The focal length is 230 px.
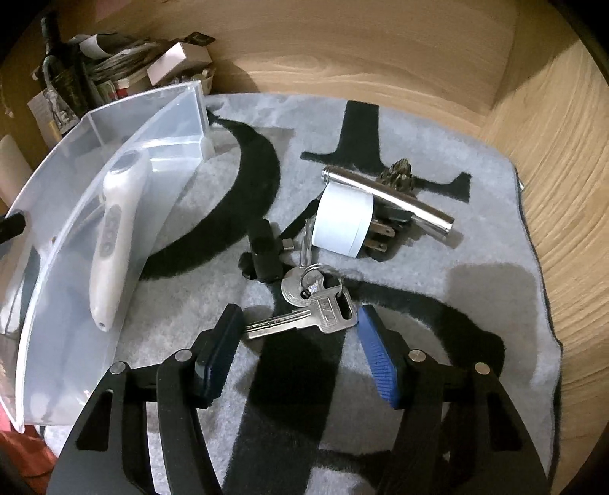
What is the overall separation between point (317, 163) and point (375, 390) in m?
0.174

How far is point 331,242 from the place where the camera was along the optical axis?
137 mm

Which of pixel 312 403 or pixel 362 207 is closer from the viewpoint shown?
pixel 312 403

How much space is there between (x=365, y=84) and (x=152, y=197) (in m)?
0.303

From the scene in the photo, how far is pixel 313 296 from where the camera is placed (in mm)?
126

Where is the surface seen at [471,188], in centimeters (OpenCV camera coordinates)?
(17.4, -6.5, 18.3)

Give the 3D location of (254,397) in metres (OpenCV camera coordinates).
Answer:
(-0.022, 0.072, 0.101)

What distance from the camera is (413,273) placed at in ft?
0.450

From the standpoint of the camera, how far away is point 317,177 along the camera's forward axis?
0.599 feet

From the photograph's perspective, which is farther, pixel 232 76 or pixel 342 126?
pixel 232 76

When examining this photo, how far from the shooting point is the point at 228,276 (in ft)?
0.449

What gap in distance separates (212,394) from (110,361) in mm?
103

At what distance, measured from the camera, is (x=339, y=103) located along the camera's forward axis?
25.1 centimetres

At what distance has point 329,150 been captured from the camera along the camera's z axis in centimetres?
20.2

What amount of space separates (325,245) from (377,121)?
18.8 cm

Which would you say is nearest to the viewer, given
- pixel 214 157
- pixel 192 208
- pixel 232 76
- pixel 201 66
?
pixel 192 208

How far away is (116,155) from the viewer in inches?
3.58

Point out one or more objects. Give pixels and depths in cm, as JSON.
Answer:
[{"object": "white plug", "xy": [343, 225], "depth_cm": 12.8}, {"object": "keys", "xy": [316, 305], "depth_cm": 12.4}, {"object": "grey mat", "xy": [436, 129], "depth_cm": 21.5}]
